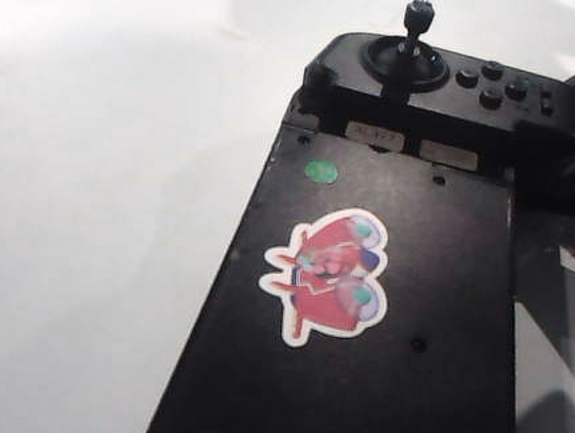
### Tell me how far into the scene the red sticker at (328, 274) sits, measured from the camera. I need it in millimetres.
159 millimetres

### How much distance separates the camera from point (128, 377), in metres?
0.164 metres

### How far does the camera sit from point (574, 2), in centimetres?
36.7 centimetres

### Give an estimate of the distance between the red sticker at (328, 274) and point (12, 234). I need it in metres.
0.100 metres

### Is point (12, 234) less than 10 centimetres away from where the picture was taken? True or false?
false

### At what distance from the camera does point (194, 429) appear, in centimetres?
12.5 centimetres

